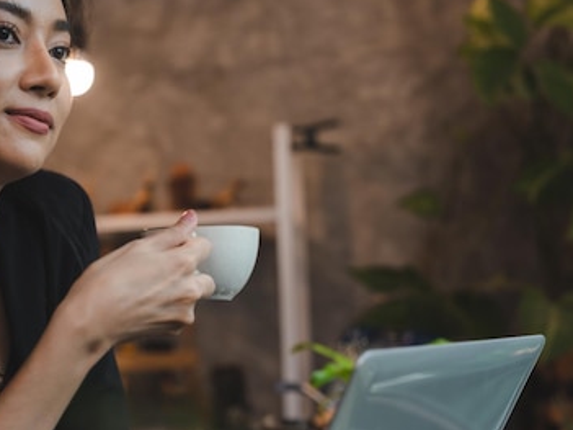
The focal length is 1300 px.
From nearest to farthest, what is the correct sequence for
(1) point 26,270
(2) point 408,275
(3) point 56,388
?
1. (3) point 56,388
2. (1) point 26,270
3. (2) point 408,275

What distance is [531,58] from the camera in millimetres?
4068

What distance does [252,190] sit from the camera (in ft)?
13.8

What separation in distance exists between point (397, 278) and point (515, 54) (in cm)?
70

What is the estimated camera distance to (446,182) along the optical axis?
4168 millimetres

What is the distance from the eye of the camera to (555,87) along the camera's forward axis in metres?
3.49

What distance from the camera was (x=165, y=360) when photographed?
3.91 m

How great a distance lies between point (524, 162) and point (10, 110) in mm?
3037

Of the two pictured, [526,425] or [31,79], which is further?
[526,425]

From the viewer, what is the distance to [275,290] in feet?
13.7

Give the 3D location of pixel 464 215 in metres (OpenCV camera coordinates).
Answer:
(0.56, 0.00, 4.15)

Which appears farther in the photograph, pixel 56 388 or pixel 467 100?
pixel 467 100

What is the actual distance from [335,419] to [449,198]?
11.1ft

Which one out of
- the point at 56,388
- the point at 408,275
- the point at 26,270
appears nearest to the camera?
the point at 56,388

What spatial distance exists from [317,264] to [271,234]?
0.58ft

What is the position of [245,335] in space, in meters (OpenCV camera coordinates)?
(-0.13, 0.39, 4.17)

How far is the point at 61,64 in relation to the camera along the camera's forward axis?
1.29m

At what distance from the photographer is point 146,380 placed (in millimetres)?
4117

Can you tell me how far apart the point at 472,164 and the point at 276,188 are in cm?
68

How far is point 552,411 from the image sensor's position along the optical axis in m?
3.62

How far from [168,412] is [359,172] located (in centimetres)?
97

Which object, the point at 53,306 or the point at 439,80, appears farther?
the point at 439,80

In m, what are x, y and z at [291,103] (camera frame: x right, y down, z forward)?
(0.01, -0.35, 4.18)
